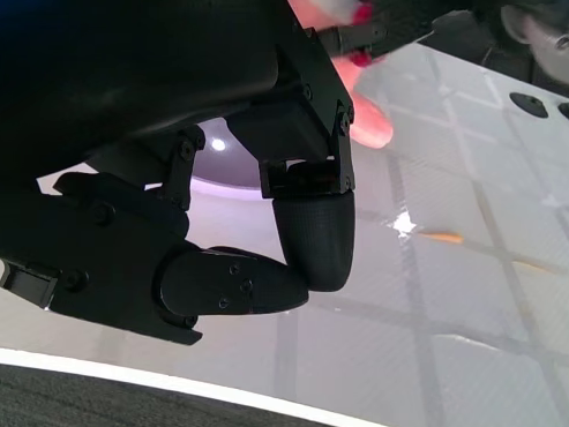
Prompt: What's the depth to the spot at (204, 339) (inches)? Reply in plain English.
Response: The spot at (204, 339) sits 9.2 inches from the camera.

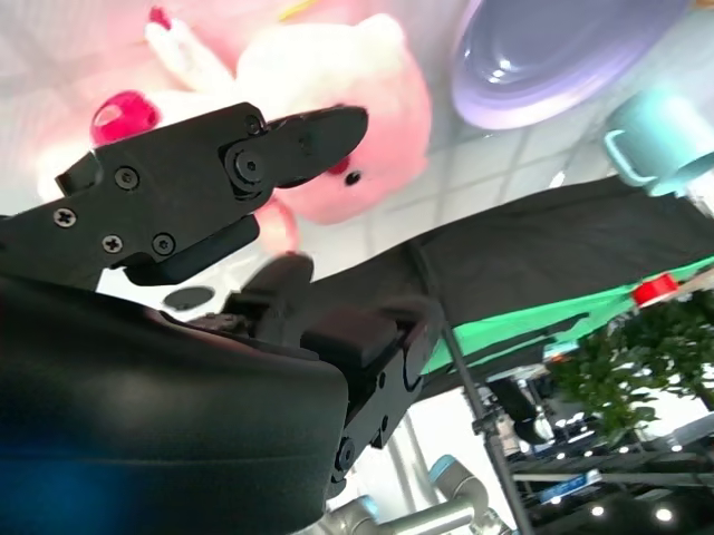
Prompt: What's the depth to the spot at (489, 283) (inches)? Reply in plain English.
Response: The spot at (489, 283) sits 36.0 inches from the camera.

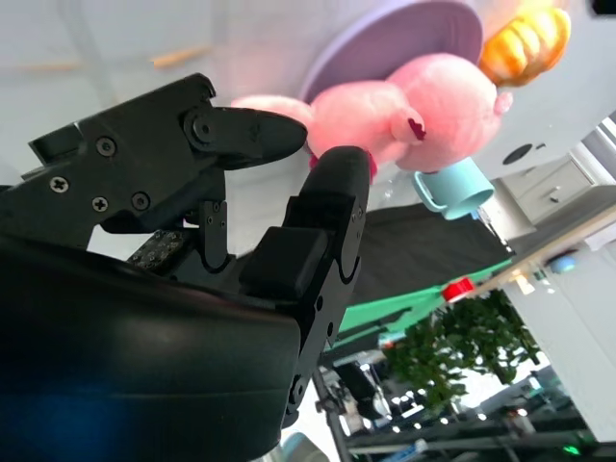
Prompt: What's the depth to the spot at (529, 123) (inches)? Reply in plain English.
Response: The spot at (529, 123) sits 24.1 inches from the camera.

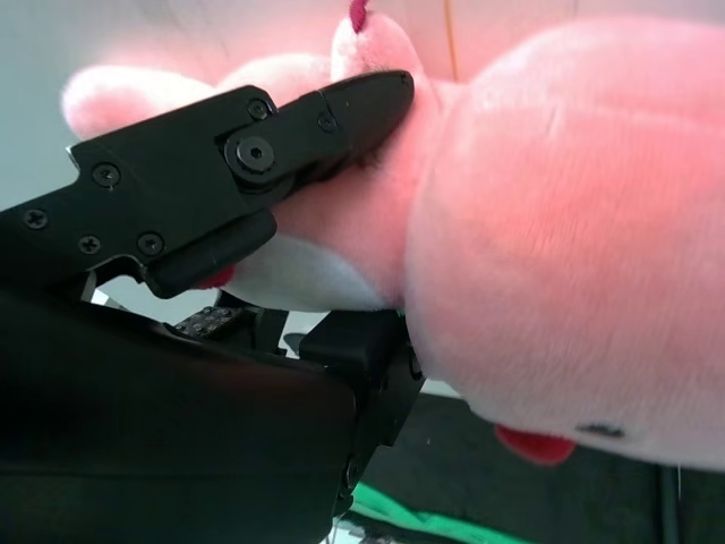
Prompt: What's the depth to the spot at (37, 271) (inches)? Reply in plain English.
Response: The spot at (37, 271) sits 2.4 inches from the camera.

